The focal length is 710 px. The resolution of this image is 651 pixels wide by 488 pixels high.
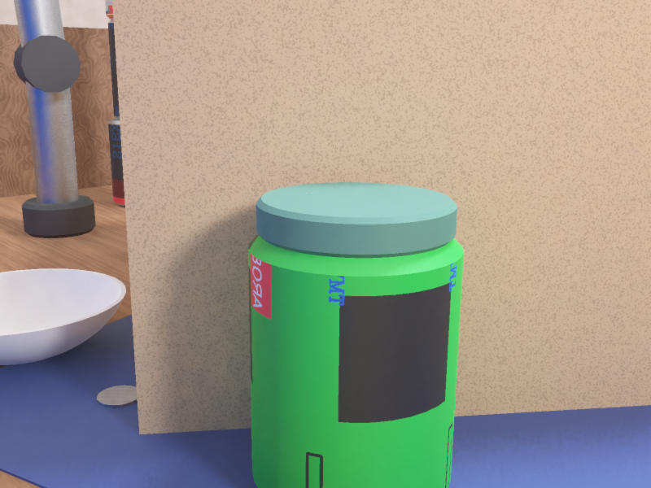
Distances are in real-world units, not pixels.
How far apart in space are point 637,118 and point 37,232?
1.989 ft

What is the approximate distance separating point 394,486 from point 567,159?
18.0 cm

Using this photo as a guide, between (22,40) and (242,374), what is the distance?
1.719 ft

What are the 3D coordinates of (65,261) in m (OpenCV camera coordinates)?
(-0.243, 0.016, 0.663)

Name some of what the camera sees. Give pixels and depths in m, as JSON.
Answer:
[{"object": "jar", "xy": [354, 336], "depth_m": 0.255}, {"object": "coin", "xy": [117, 397], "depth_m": 0.388}]

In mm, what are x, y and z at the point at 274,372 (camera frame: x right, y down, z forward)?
(-20, 50, 273)

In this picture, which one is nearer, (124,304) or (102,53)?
(124,304)

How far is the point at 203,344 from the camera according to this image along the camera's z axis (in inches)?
13.64

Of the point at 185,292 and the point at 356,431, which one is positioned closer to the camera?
the point at 356,431

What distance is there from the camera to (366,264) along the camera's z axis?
0.252 meters

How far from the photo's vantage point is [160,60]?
31.2 cm

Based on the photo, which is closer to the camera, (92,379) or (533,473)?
(533,473)

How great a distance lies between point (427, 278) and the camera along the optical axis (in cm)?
25.8

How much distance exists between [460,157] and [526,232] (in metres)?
0.052

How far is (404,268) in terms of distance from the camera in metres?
0.254

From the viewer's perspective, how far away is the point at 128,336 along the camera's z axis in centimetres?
48.0

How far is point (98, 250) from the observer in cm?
70.4

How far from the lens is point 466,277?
356mm
